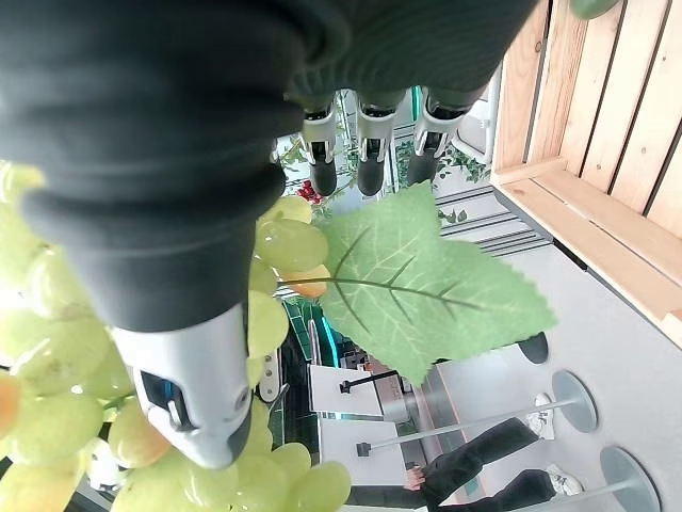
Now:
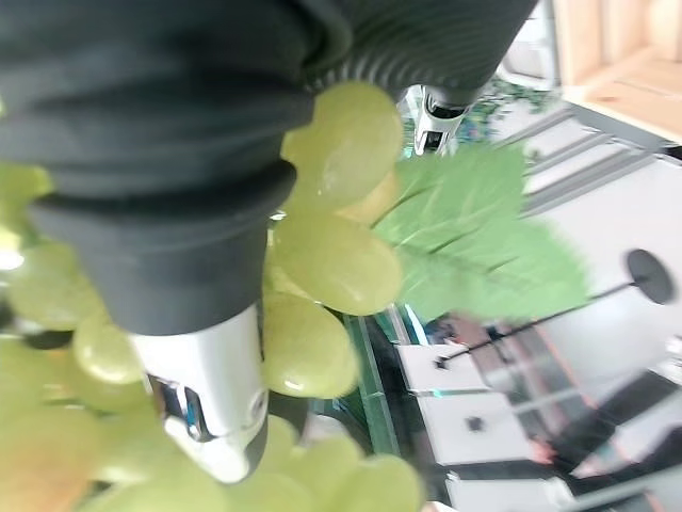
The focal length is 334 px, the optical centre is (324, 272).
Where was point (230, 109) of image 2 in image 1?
on the gripper
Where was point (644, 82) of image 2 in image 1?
[549, 186]
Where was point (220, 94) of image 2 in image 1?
on the gripper
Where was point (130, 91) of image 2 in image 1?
on the gripper
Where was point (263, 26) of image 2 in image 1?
on the gripper
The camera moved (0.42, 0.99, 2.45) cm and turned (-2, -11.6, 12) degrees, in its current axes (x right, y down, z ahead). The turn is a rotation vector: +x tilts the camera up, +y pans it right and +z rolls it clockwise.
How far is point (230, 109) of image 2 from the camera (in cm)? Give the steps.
In image 1: it moves with the camera, so can't triangulate
Depth by eye ≈ 4.6 cm
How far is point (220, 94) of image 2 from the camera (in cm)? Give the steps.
In image 1: it moves with the camera, so can't triangulate
Depth by eye ≈ 4.5 cm
